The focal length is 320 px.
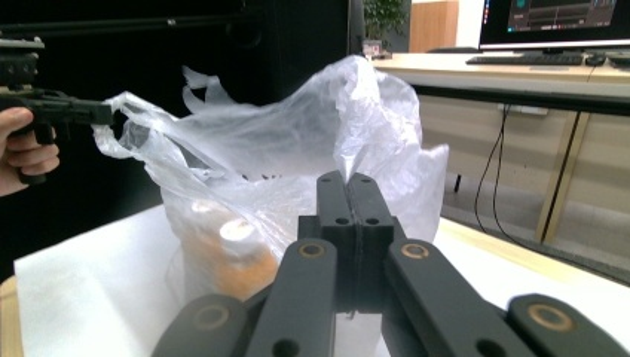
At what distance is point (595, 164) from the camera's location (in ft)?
4.037

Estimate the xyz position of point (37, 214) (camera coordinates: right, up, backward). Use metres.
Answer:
(-1.017, -0.135, -1.179)

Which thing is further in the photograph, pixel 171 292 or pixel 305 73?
pixel 305 73

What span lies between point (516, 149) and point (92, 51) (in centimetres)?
171.4

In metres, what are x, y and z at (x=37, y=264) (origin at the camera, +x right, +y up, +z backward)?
(-0.445, -0.138, -0.516)

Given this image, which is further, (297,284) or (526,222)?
(526,222)

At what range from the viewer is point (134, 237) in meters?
0.562

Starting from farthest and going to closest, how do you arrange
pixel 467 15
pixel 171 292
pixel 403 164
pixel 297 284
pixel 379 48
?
pixel 467 15 > pixel 379 48 > pixel 171 292 > pixel 403 164 > pixel 297 284

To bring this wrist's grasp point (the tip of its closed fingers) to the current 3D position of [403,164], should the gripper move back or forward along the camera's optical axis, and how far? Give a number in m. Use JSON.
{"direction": "forward", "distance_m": 0.051}

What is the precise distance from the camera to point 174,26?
4.198 feet

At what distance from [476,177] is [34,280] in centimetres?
161.3

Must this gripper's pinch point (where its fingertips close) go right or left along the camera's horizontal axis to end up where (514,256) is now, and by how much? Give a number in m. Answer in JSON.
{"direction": "right", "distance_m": 0.274}

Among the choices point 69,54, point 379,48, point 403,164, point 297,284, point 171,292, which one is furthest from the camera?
point 379,48

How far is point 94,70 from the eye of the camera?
116.2 cm

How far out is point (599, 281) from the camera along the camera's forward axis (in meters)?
0.400

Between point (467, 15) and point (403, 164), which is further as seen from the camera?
point (467, 15)

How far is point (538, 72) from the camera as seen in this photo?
124.9 cm

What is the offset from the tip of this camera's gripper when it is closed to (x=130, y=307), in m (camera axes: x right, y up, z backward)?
(-0.249, -0.162, -0.306)

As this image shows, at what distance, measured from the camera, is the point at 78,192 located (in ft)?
4.116

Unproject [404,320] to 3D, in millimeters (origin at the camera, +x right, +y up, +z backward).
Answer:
(19, -29, -66)

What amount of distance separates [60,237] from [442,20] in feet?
13.836

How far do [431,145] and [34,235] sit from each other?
5.713ft

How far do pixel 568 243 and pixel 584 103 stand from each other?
84.9 centimetres

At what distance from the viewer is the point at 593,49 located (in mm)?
1389

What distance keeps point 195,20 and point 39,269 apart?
3.801 ft

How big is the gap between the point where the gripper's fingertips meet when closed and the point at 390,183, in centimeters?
5.4

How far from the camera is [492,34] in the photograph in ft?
5.285
